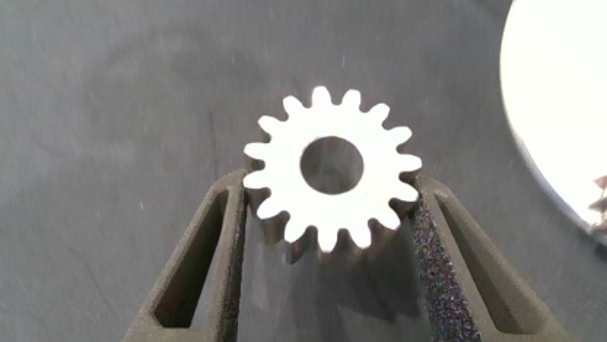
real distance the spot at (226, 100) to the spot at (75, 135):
5.8cm
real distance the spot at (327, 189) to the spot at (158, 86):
8.4cm
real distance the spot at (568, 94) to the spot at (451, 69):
3.8cm
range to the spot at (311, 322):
15.7cm
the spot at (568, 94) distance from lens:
16.0cm
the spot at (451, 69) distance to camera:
17.2cm
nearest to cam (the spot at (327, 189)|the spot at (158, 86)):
The spot at (327, 189)
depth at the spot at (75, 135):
17.4cm
